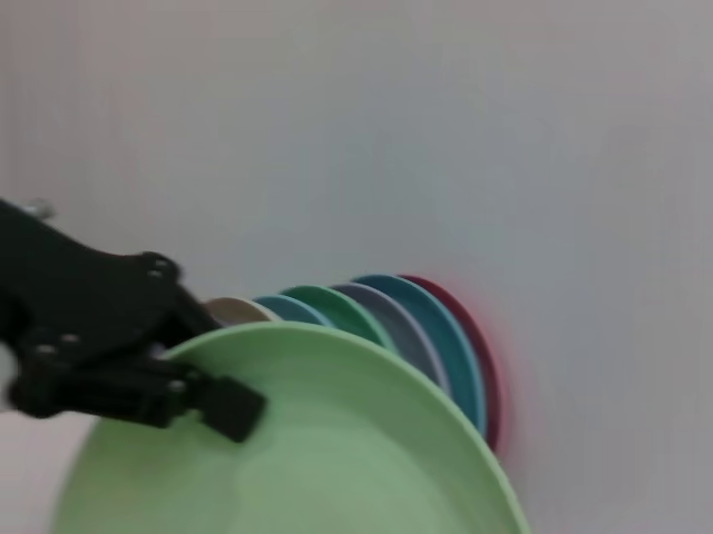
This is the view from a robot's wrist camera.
Looking through the camera, the surface at <646, 448> is about 17.3 inches away.
The depth of the surface at <284, 107> is 24.7 inches.
The surface at <685, 486> sits 16.7 inches from the camera.
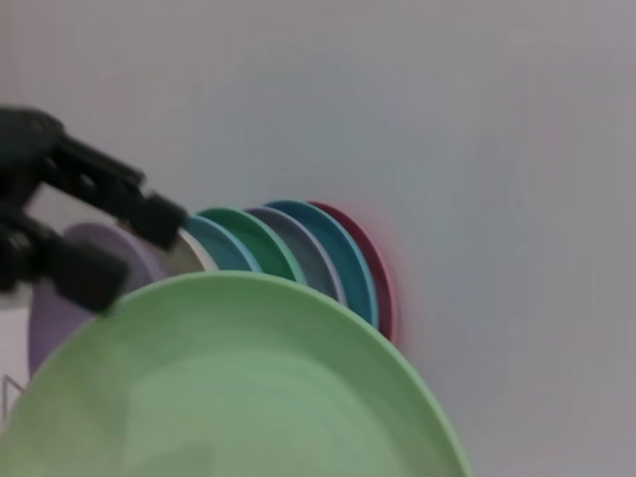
Looking through the camera, the surface at <359, 276> is about 19.3 inches away.
The depth of the surface at <160, 131> is 26.3 inches.
The surface at <586, 208> sits 15.8 inches from the camera.
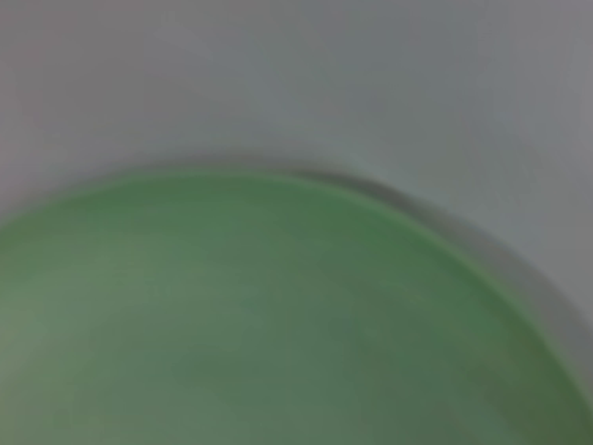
Looking through the camera, the plate near <232, 393> is about 8.9 inches away.
The depth of the surface at <202, 144> is 9.7 inches.
The surface at <535, 250> sits 8.6 inches from the camera.
